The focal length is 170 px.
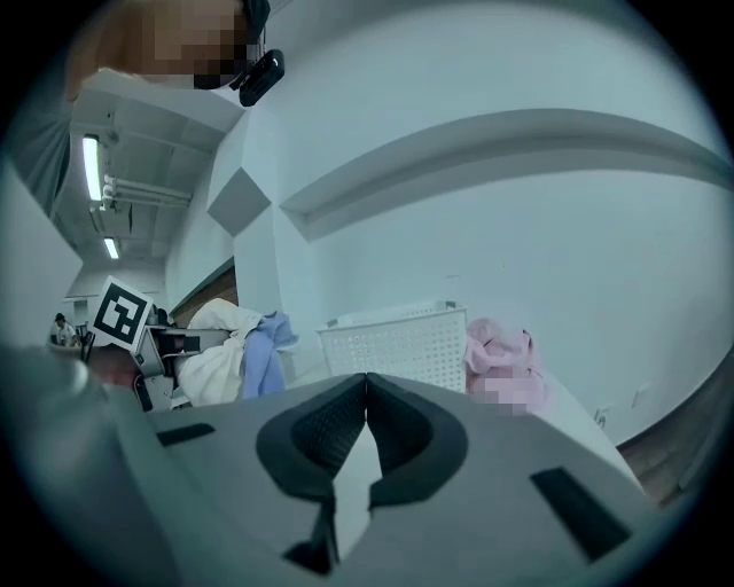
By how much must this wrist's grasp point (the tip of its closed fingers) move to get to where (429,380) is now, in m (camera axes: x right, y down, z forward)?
(0.142, 0.140, 0.231)

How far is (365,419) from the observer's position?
9.8 cm

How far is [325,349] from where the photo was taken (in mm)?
371

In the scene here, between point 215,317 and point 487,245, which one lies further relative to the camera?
point 487,245

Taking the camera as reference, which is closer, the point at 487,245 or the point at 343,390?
the point at 343,390

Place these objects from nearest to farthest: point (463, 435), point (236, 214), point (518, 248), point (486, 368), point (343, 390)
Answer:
point (463, 435) < point (343, 390) < point (486, 368) < point (518, 248) < point (236, 214)

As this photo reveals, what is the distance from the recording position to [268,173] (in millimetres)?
621

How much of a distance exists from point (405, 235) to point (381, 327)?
38.7 centimetres

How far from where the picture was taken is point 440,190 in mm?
533

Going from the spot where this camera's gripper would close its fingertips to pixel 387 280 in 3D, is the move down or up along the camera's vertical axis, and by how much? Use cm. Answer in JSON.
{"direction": "up", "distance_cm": 9.1}

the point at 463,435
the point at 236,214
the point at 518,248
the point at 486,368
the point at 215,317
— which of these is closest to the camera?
the point at 463,435

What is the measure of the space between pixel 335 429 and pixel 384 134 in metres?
0.67

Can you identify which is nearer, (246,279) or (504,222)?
(504,222)

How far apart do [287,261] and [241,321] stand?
480mm

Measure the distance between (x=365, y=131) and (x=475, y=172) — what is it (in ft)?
1.31

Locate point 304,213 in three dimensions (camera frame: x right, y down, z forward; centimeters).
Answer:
(-30.5, -37.6, 78.2)

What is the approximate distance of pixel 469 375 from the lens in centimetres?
32.5

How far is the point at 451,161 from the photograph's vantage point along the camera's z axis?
503 mm

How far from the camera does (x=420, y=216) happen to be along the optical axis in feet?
1.88

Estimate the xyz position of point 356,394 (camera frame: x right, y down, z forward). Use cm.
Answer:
(-0.6, 6.1, 9.2)

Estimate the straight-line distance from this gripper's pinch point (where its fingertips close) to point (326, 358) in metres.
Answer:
0.30

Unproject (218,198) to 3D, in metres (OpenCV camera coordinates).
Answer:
(-0.704, -0.435, 0.616)

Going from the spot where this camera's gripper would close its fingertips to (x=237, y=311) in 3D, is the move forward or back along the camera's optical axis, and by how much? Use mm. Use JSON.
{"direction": "forward", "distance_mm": 139}

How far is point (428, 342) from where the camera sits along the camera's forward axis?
13.17 inches

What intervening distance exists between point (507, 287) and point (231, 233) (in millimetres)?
1264

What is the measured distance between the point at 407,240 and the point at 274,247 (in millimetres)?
511

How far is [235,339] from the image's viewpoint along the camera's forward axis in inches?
8.74
